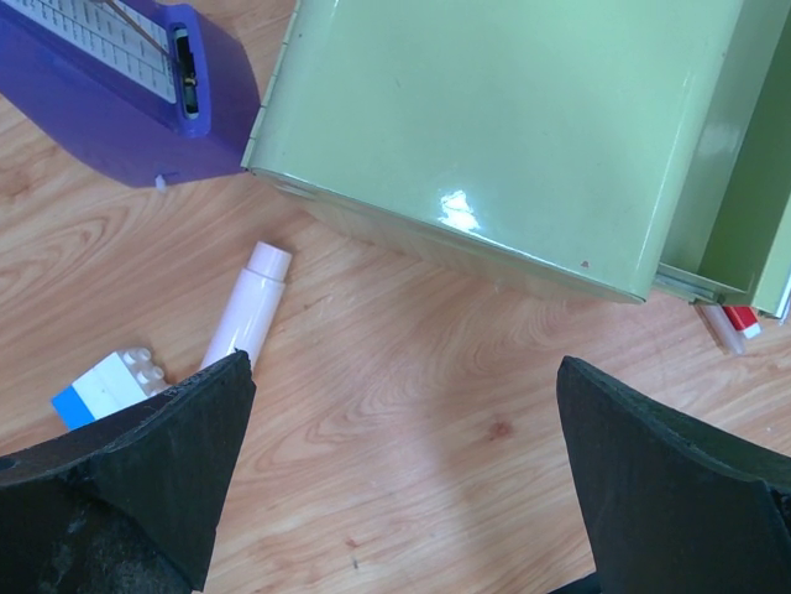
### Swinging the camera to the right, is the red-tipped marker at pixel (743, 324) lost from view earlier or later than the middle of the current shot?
later

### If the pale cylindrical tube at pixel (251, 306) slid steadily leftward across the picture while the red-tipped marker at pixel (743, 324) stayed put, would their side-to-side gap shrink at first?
no

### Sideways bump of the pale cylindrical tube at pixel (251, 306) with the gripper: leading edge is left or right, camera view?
left

